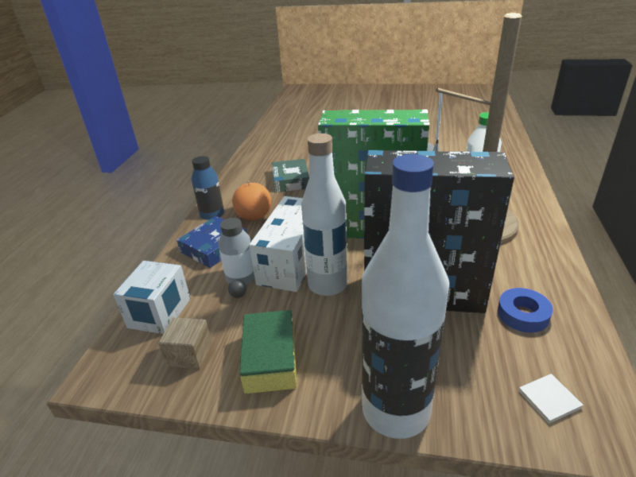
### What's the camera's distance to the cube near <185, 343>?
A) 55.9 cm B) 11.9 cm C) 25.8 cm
A

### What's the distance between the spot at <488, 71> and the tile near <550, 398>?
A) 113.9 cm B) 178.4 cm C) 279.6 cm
A

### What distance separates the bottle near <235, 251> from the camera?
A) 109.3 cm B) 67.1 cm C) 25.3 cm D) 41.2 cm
B

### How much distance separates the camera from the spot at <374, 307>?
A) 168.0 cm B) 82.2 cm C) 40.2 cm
C

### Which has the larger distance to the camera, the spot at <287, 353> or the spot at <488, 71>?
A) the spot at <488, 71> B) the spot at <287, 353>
A

